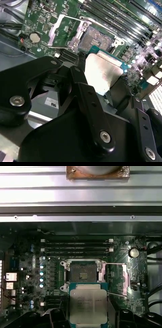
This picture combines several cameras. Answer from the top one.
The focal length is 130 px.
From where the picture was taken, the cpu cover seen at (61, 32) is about 10.7 inches away.
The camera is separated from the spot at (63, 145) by 2.3 inches.
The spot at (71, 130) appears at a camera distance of 2.6 inches.
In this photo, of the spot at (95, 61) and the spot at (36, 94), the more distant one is the spot at (95, 61).
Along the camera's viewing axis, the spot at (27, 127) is 2.5 inches out.
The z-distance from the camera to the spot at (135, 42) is 10.5 inches.
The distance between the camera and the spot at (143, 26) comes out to 9.7 inches.
